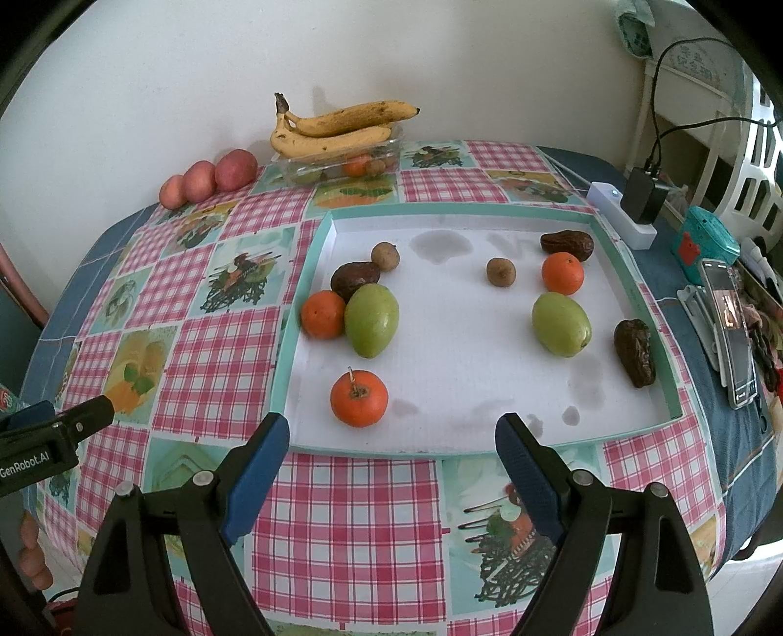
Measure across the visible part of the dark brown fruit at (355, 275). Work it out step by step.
Actual size: about 4.1 cm
Opposite edges: (333, 291), (375, 263)
Size in the image = sqrt((375 - 333)^2 + (291 - 263)^2) = 50 px
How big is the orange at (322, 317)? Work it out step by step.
Actual size: about 3.7 cm
Opposite edges: (321, 339), (324, 290)
Size in the image = sqrt((324 - 321)^2 + (339 - 290)^2) = 49 px
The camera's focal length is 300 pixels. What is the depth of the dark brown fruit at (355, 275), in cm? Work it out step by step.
Depth = focal length * actual size / size in the image = 300 * 4.1 / 50 = 24.6 cm
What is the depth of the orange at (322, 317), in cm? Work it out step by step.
Depth = focal length * actual size / size in the image = 300 * 3.7 / 49 = 22.7 cm
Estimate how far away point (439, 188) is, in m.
0.335
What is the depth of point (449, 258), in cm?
26.7
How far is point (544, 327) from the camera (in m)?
0.196
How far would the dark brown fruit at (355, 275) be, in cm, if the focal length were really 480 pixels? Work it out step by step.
Depth = focal length * actual size / size in the image = 480 * 4.1 / 50 = 39.4 cm
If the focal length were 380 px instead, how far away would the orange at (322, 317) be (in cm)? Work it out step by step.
Depth = focal length * actual size / size in the image = 380 * 3.7 / 49 = 28.7 cm
